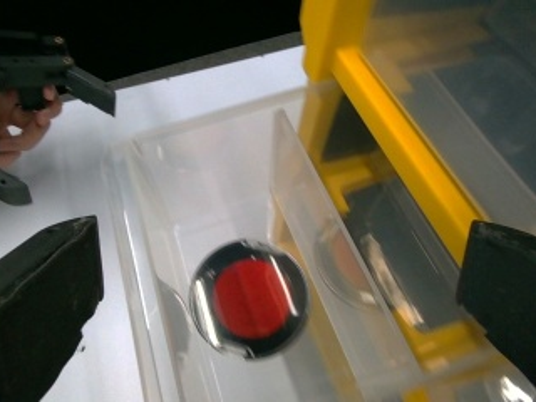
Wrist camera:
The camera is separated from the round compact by 18.6 centimeters.
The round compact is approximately 6.0 centimeters in width.
